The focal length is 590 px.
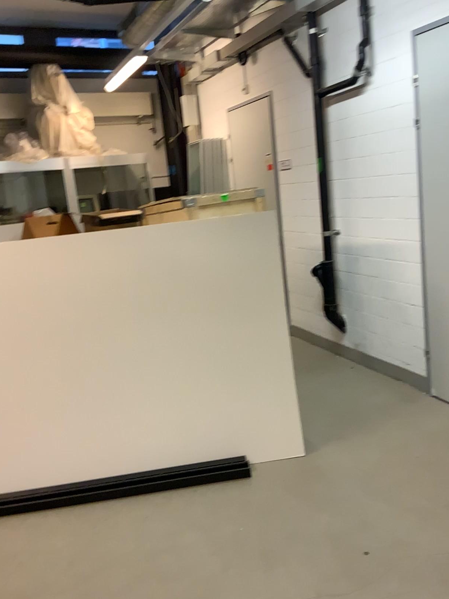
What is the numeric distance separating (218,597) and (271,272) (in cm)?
166

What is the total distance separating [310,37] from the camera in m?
4.56

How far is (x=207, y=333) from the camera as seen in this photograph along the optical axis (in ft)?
10.9

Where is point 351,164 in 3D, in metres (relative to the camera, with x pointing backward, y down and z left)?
(-4.41, -1.02, -0.96)

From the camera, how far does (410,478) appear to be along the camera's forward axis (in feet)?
9.77

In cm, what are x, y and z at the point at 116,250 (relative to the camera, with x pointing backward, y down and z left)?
(-324, -27, 60)

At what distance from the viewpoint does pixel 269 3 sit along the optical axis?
479cm

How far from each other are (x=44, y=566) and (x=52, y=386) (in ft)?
3.23

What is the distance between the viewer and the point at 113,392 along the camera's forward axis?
3.32m

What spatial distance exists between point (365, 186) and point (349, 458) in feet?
6.60

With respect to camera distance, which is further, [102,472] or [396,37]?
[396,37]

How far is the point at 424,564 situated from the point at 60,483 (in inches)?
74.4

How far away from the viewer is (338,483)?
3.00 m

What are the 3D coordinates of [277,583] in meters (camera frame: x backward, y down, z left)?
(-2.33, 1.11, -0.21)

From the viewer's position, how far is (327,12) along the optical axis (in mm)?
4369

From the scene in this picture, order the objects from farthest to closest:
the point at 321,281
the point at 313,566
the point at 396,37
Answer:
the point at 321,281
the point at 396,37
the point at 313,566

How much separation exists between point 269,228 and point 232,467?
1315 millimetres

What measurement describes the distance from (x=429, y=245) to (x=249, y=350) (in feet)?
4.44

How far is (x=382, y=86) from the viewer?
12.9ft

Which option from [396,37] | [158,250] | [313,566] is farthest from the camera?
[396,37]

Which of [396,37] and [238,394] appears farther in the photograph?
[396,37]

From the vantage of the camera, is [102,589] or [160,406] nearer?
[102,589]

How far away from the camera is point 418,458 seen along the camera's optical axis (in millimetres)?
3158
